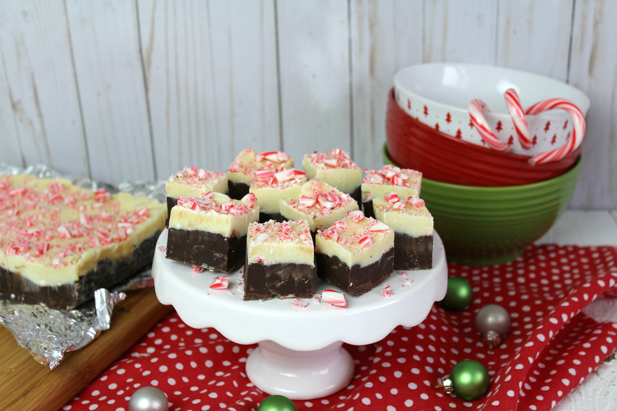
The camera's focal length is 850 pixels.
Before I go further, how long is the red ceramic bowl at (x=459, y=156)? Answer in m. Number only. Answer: 0.143
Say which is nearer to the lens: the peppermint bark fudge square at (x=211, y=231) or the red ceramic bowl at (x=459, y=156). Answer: peppermint bark fudge square
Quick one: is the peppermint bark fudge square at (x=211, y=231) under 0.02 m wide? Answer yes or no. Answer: No
